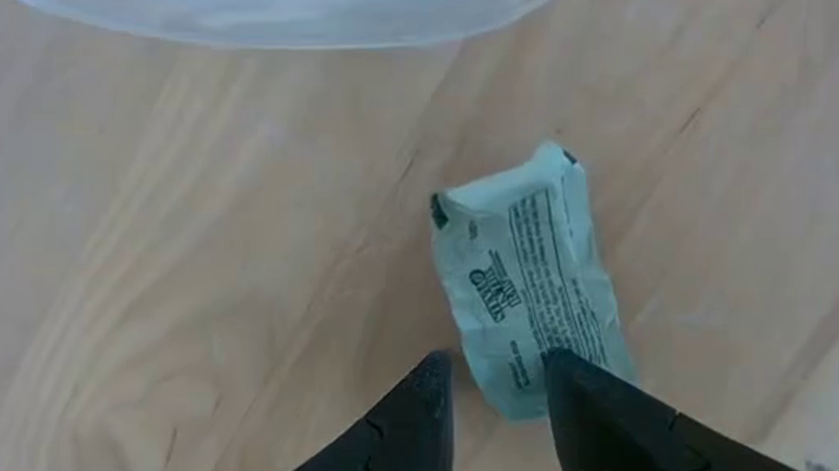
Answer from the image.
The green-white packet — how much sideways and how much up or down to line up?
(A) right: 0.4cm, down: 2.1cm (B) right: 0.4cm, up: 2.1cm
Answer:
(B) right: 0.4cm, up: 2.1cm
